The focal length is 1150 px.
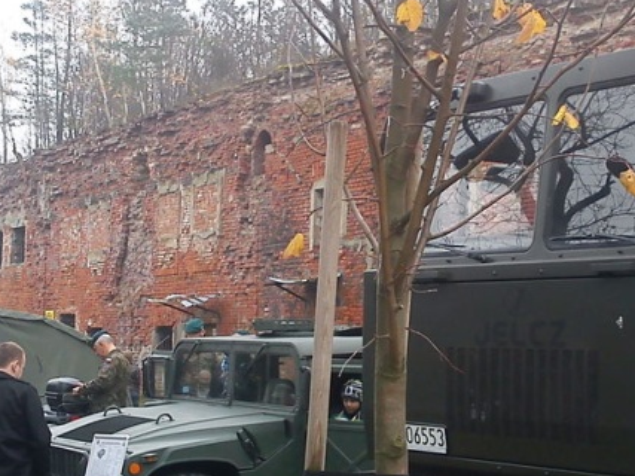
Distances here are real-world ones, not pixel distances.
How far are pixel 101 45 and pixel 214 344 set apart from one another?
32.4m

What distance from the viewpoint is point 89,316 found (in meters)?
23.5

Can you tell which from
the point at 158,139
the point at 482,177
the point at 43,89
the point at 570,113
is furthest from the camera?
the point at 43,89

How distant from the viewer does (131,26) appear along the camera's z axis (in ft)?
130

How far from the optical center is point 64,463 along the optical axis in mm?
8991

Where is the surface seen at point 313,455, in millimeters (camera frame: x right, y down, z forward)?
(-16, 751, 3943)

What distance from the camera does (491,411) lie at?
513 centimetres

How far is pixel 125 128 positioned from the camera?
22.9 metres

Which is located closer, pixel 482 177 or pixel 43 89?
pixel 482 177

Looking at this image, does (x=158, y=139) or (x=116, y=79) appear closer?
(x=158, y=139)

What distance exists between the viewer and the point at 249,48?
101ft

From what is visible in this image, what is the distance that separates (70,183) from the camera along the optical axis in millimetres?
24807

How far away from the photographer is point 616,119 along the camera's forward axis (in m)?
5.09

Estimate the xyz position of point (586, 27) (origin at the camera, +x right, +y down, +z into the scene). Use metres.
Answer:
(3.18, -2.50, 13.46)

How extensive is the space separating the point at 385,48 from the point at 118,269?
27.4ft

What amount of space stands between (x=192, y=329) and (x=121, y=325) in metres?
5.04

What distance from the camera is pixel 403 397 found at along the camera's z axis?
3953 millimetres

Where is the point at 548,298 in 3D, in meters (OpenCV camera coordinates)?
(1.00, 0.26, 4.93)

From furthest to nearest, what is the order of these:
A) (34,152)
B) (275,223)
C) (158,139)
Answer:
1. (34,152)
2. (158,139)
3. (275,223)

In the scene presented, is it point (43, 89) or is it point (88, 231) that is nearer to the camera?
point (88, 231)

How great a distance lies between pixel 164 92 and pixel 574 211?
108 ft

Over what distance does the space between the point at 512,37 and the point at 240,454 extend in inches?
291

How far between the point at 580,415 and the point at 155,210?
57.3 ft
